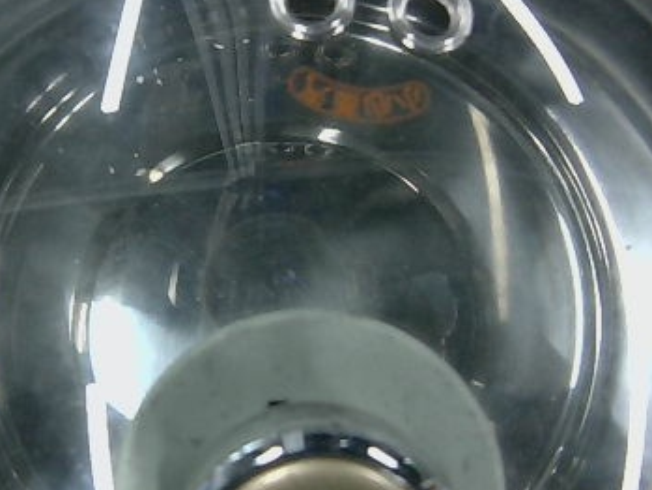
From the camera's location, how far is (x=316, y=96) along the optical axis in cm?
21.5

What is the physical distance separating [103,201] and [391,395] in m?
0.100

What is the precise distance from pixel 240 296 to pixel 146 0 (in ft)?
0.260

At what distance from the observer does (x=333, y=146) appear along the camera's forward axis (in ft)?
0.733

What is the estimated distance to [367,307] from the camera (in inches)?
9.20

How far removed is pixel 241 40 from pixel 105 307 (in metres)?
0.078

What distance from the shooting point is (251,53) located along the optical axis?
20.7cm

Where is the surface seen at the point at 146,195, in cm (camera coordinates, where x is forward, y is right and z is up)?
(22.2, -4.7, 1.3)

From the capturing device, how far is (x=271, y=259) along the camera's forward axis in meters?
0.228

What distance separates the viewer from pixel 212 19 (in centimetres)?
19.9

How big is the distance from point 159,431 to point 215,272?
7.5cm

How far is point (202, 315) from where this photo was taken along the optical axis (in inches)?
8.90

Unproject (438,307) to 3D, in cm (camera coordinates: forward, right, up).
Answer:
(23.6, 3.0, -1.7)

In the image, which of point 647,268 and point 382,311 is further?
point 382,311

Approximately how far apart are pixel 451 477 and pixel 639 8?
0.336 feet

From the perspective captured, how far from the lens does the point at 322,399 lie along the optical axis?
15.4cm

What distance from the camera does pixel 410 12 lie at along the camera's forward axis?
0.199m

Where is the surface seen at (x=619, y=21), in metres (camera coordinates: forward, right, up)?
(0.185, 0.061, 0.047)

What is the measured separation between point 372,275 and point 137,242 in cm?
6.3
